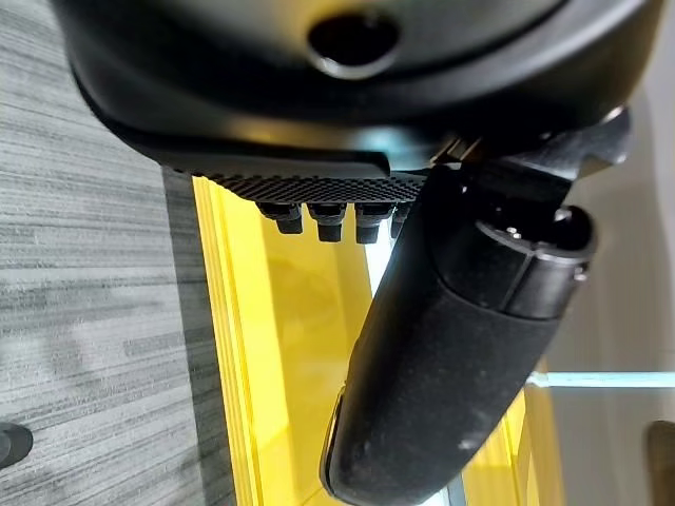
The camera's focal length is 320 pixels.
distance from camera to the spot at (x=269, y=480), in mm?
510
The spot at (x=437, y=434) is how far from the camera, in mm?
76
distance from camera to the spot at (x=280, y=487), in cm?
52.3
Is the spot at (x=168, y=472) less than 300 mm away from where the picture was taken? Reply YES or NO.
NO
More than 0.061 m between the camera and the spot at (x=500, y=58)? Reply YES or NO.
NO
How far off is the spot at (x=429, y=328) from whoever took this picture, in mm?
64
